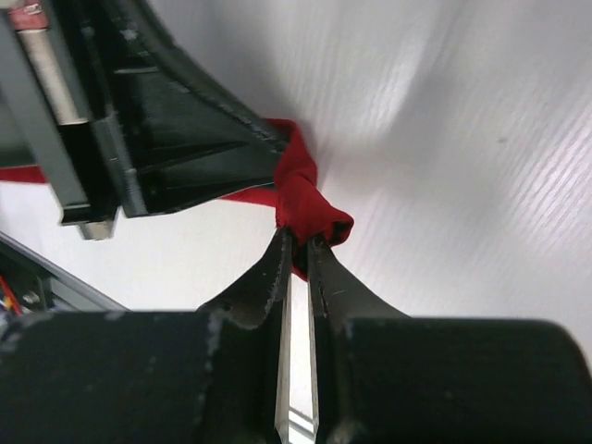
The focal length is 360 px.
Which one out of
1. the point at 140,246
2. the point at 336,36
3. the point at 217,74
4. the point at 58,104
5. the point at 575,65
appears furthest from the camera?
the point at 140,246

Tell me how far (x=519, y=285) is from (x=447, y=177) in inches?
2.78

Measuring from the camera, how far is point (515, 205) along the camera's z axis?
176 millimetres

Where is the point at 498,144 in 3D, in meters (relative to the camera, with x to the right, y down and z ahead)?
(0.096, -0.035, 0.171)

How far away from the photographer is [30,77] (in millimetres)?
117

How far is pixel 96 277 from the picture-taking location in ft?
1.11

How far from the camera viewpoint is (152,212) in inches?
6.47

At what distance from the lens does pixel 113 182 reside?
15.1 centimetres

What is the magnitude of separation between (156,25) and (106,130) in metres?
0.05

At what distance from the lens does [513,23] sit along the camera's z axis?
0.504 feet

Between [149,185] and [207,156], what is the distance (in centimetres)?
3.0

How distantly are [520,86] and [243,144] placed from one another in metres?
0.13

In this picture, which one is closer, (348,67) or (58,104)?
(58,104)

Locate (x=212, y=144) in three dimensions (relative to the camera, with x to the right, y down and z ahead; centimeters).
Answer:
(-4.2, -3.5, 16.8)

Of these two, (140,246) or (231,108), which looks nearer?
(231,108)

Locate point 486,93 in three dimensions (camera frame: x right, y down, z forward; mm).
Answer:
(87, -58, 166)

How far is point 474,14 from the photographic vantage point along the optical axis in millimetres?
158

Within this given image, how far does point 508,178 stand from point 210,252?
200mm

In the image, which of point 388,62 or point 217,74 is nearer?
point 388,62

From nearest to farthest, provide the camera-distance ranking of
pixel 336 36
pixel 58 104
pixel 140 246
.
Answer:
pixel 58 104, pixel 336 36, pixel 140 246

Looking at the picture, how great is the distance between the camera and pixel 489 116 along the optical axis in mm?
168

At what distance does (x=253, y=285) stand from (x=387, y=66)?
139 mm

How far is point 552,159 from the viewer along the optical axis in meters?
0.16
